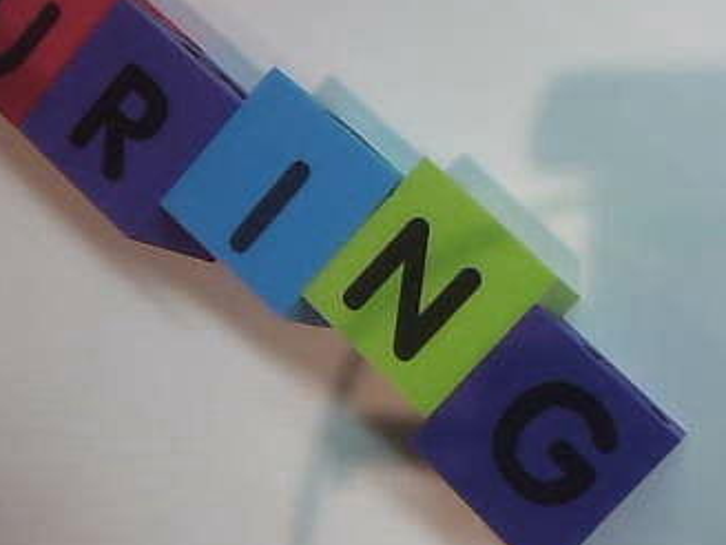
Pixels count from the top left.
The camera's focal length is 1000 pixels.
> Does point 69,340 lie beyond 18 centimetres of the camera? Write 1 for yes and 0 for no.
1
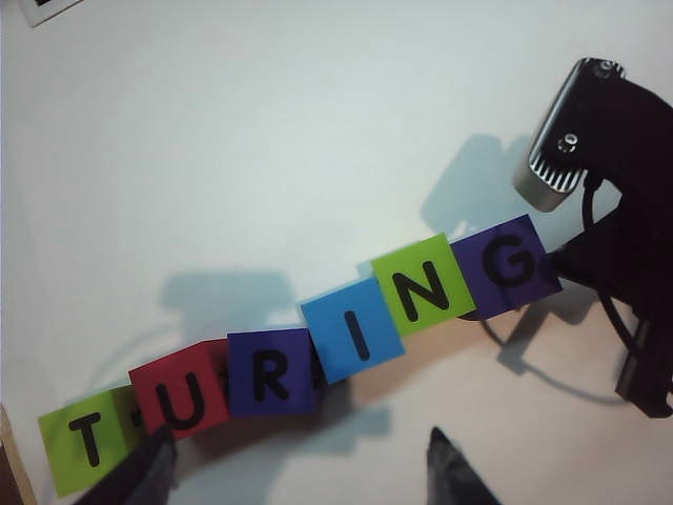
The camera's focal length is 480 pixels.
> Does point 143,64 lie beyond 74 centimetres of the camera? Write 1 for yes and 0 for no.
0
